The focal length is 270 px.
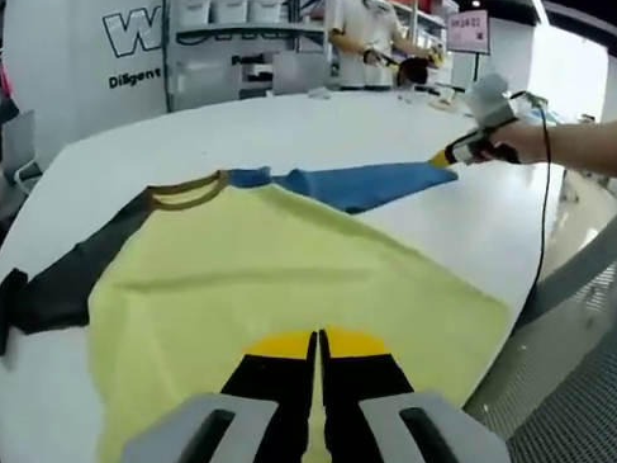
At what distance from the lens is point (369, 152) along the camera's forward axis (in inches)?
21.40

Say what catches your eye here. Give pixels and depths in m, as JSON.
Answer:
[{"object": "shirt", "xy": [278, 274], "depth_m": 0.259}, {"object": "table", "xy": [278, 128], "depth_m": 0.675}]

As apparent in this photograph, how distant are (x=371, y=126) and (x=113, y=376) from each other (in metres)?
0.791

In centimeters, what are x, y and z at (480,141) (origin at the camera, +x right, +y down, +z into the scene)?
(26.0, -13.0, 32.7)

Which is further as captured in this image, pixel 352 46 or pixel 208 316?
pixel 352 46

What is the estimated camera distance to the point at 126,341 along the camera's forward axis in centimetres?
17.7

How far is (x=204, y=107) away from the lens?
967 mm

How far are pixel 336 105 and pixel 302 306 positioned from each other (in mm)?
921

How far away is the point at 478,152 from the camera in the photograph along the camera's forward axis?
0.342m

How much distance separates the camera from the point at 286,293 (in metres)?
0.241

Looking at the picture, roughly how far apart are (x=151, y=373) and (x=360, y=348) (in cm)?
17.0

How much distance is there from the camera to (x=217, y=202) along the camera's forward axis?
1.179 feet

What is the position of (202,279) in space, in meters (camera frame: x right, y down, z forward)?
(-0.104, 0.048, 0.246)

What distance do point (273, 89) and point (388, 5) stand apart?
120.9cm

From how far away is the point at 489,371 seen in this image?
169 millimetres

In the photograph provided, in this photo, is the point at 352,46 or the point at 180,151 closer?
the point at 180,151

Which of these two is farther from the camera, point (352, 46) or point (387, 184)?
point (352, 46)

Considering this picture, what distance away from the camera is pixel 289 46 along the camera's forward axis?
101.96 inches
